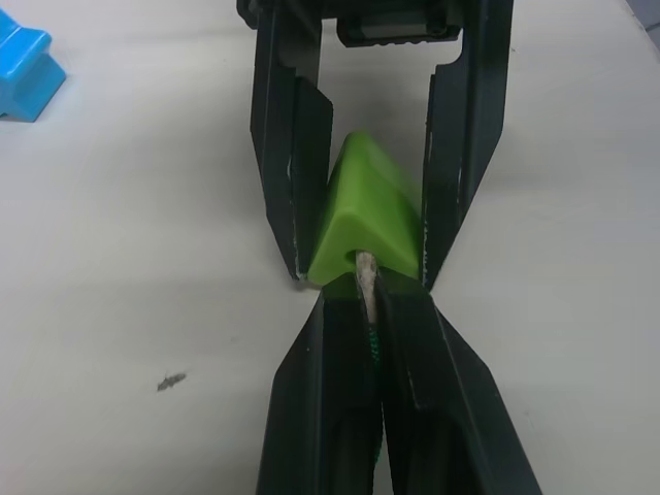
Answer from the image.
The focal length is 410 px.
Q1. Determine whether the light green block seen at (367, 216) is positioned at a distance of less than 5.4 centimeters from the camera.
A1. No

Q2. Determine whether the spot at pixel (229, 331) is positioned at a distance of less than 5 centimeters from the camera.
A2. No

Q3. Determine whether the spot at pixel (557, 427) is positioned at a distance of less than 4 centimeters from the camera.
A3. No

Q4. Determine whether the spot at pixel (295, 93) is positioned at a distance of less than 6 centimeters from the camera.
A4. No

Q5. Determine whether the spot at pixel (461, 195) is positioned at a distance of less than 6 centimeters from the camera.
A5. No

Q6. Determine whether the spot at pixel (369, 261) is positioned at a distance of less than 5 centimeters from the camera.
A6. No

